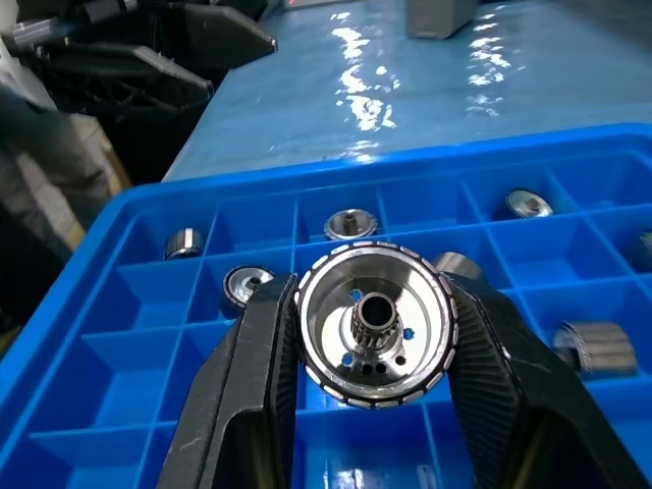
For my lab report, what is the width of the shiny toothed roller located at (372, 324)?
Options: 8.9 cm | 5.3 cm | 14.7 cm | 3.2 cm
3.2 cm
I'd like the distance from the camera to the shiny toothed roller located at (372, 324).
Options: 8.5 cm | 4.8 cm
8.5 cm
